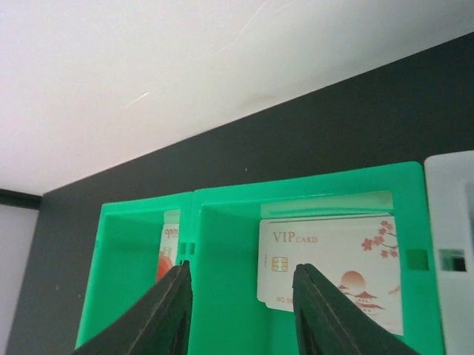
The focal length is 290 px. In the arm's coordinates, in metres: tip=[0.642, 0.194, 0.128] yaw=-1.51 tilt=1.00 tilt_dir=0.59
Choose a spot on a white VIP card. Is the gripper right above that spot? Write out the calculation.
White VIP card: at (352, 249)
Going straight down, the gripper lands at: (341, 282)
Offset right in the image ≈ 0.008 m
Offset up in the image ≈ 0.018 m
Image right, in the arm's axes = (cos(yaw), sin(yaw)) = (cos(-1.51), sin(-1.51)) = (0.061, -0.998)
Image up, in the arm's axes = (-sin(yaw), cos(yaw)) = (0.998, 0.061)
Move = offset right × image right + offset up × image up = 0.008 × (0.061, -0.998) + 0.018 × (0.998, 0.061) = (0.018, -0.007) m
New position = tip + move = (0.642, 0.194) + (0.018, -0.007) = (0.660, 0.187) m
Length of the move = √(0.018² + (-0.007)²) = 0.019 m
Lined up (within 0.02 m)? 0.019 < 0.02, so yes
